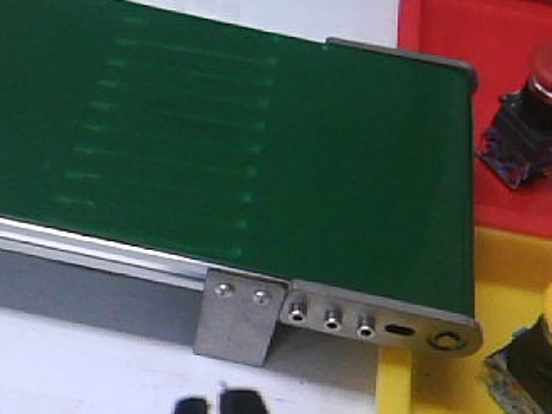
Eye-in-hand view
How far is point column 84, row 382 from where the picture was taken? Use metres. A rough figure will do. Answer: 0.37 m.
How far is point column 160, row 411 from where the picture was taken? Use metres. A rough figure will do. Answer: 0.36 m.
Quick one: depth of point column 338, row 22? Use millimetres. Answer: 549 mm.
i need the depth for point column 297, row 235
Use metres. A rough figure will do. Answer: 0.35 m.
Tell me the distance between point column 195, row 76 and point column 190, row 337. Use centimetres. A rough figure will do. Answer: 13 cm.
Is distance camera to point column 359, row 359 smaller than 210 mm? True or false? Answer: False.
